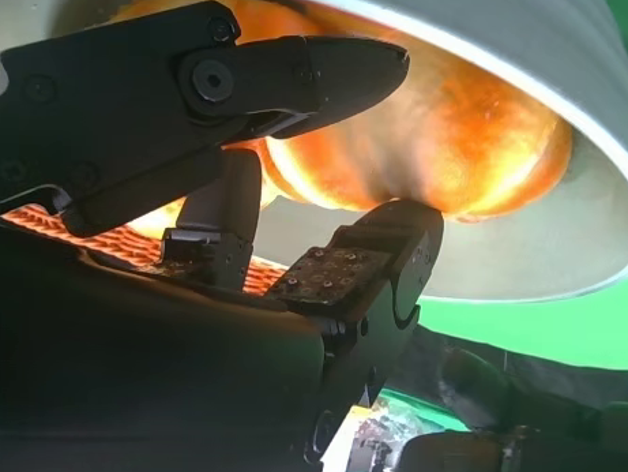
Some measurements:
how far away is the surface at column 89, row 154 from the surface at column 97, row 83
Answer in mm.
13 mm

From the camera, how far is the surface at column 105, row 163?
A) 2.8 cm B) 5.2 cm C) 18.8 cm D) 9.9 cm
D

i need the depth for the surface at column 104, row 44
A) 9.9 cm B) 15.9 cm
A

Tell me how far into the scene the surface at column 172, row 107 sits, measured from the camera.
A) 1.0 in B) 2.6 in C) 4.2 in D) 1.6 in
C

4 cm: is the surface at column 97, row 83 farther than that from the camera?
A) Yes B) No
A

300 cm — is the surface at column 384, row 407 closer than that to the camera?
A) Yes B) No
A

